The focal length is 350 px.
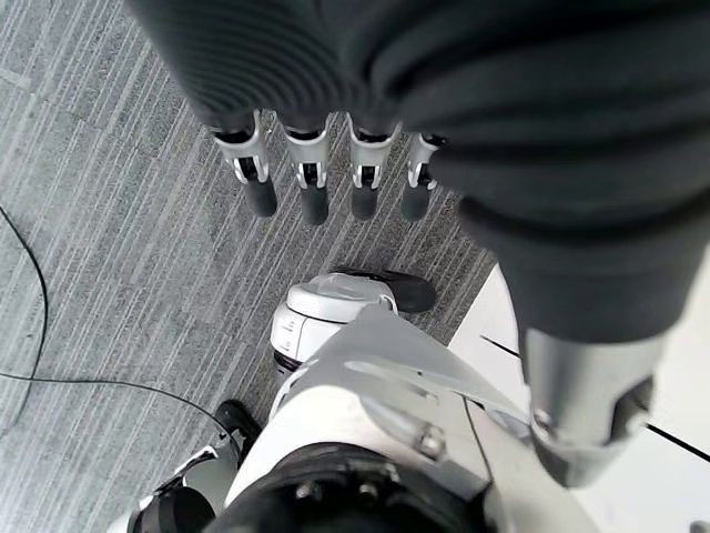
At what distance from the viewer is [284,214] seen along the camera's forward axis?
645 mm

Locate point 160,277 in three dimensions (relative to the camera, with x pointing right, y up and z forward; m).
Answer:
(-0.386, 0.019, 0.661)

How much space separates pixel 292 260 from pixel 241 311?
139 millimetres

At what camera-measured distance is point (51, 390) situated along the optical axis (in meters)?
0.679

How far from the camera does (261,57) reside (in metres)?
0.068

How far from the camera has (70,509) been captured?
0.699m

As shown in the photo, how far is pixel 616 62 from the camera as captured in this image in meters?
0.043

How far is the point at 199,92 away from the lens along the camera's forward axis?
3.24 inches

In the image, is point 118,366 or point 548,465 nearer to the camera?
point 548,465

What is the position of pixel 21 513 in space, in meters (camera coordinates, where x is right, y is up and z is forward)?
(-0.715, -0.475, 0.705)

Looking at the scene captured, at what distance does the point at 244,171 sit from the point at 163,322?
62.9 centimetres

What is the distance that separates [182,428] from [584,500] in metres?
0.687

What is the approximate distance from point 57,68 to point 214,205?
0.390 m

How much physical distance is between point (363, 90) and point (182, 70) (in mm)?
40

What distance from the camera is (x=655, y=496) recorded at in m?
0.183

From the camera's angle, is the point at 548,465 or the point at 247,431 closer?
the point at 548,465

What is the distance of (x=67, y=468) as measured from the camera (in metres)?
0.691

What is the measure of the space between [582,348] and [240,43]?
0.305 feet

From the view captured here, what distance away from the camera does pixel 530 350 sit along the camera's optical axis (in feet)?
0.269

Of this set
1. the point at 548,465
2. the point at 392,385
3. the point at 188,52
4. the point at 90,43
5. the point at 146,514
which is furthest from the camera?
the point at 90,43

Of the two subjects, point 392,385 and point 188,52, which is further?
point 392,385

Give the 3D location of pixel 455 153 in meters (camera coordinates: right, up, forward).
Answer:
(0.017, 0.024, 0.064)

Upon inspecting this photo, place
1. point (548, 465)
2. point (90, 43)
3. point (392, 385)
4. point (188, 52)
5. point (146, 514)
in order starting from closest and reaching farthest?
point (188, 52) → point (548, 465) → point (392, 385) → point (146, 514) → point (90, 43)
